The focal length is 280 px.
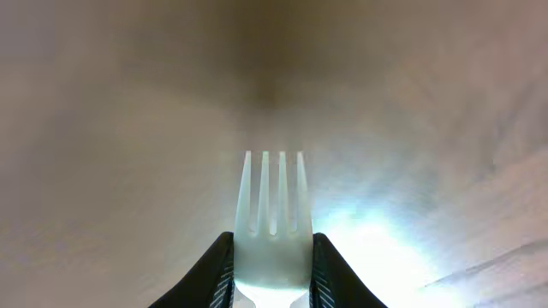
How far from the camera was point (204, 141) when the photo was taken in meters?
0.17

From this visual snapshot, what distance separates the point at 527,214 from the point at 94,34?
0.28m

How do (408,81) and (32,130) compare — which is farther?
(32,130)

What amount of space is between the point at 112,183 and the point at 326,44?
0.16 metres

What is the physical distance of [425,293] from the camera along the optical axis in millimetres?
177

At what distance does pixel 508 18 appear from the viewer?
5.52 inches

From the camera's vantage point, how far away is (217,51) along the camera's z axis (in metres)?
0.16

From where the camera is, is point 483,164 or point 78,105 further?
point 78,105

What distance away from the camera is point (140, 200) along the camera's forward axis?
18.6 centimetres

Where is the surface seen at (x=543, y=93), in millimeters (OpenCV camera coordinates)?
(144, -31, 146)

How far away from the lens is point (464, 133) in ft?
0.51

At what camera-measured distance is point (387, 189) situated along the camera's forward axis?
0.544 ft

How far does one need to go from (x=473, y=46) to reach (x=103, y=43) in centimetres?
20.9

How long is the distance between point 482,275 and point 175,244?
198 mm

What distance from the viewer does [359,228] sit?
17.3 cm

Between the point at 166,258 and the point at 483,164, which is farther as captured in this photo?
the point at 166,258

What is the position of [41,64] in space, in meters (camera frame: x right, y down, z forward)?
(-0.145, -0.056, 0.174)

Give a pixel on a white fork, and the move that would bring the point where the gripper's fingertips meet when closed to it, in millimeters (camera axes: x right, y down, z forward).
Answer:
[273, 257], offset (1, -3, -12)
